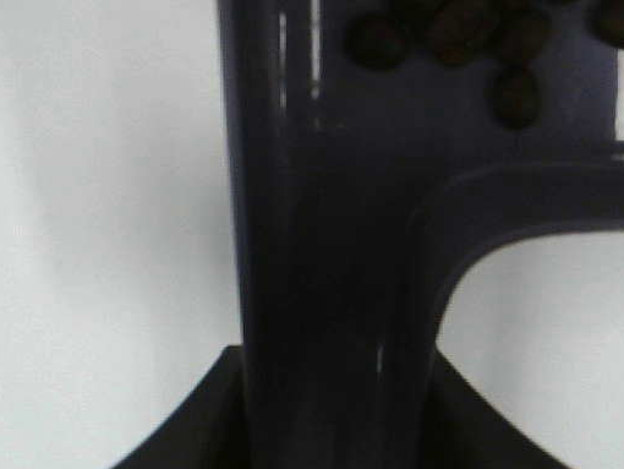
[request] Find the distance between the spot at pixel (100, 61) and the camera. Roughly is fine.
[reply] 14 centimetres.
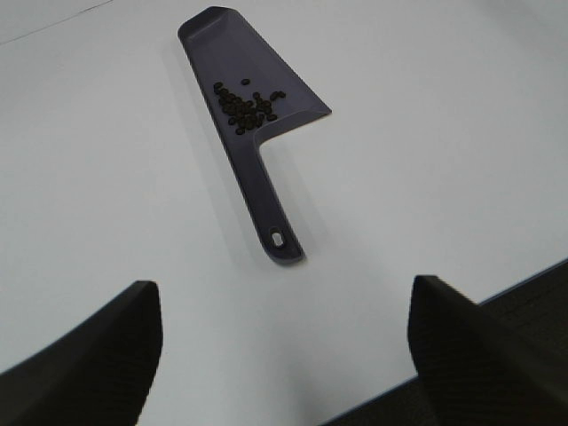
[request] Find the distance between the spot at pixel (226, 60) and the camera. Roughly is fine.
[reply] 50 centimetres.
